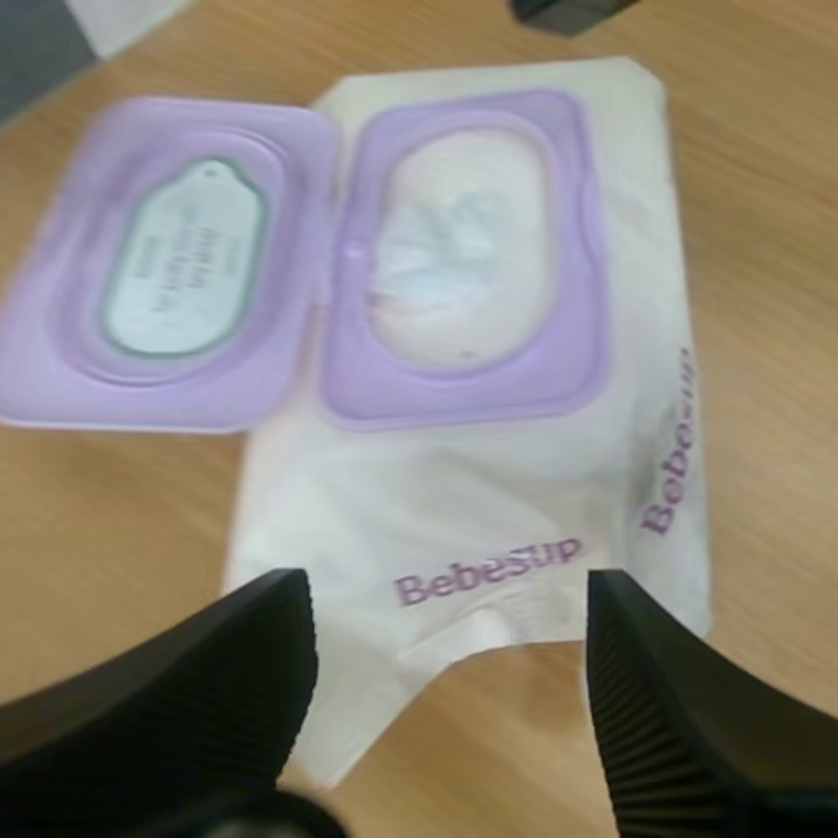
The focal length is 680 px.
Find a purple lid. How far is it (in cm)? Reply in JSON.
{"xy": [163, 295], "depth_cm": 16.7}
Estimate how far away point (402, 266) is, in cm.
16.8
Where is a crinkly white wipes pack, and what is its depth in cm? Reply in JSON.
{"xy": [503, 248], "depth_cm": 16.8}
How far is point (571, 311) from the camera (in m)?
0.16
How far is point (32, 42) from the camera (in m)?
0.27
